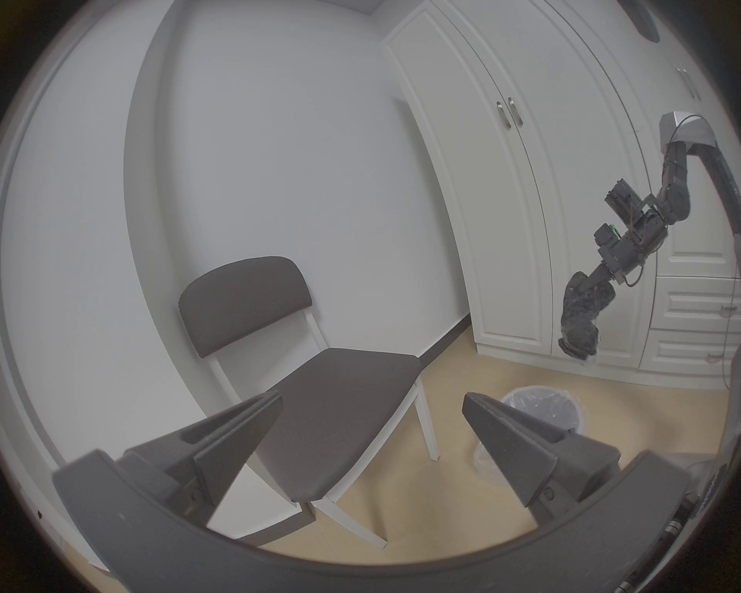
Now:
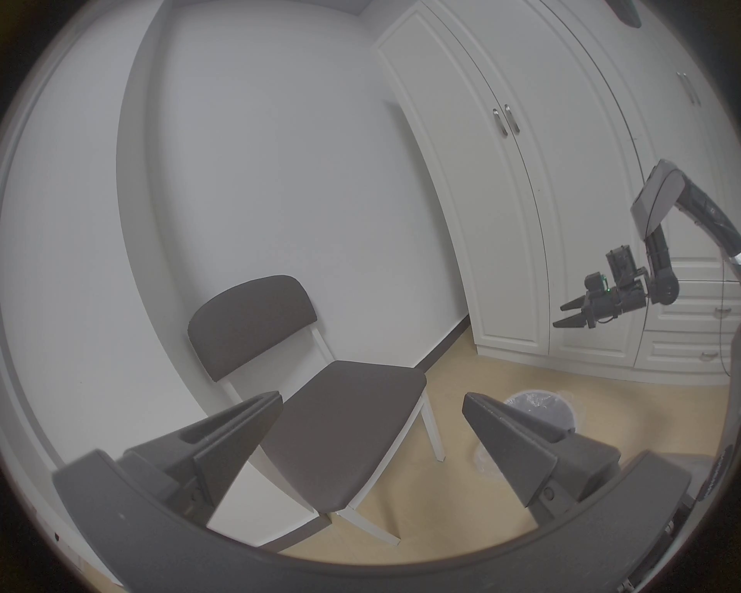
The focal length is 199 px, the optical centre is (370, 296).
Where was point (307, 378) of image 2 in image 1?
[299, 366]
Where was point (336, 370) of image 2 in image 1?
[329, 357]
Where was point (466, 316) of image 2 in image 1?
[467, 315]
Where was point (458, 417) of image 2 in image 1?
[457, 417]
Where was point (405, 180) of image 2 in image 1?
[409, 174]
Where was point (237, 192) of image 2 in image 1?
[240, 174]
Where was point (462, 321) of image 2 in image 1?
[463, 320]
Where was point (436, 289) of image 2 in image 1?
[437, 285]
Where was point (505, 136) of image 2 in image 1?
[508, 128]
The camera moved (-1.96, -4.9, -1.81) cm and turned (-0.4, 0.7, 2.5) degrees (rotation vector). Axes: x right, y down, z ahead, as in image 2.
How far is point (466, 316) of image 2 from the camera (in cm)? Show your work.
Match in image 1: (467, 315)
Lens distortion: small
Corrected for the turn = (467, 315) rotated by (0.4, -0.7, -2.5) degrees = (465, 309)
Disparity in y = 309 - 316 = -7 px, too small to triangulate
Estimated depth ≈ 132.8 cm
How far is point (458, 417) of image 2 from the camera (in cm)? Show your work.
Match in image 1: (457, 417)
Lens distortion: too large to triangulate
Estimated depth ≈ 72.5 cm
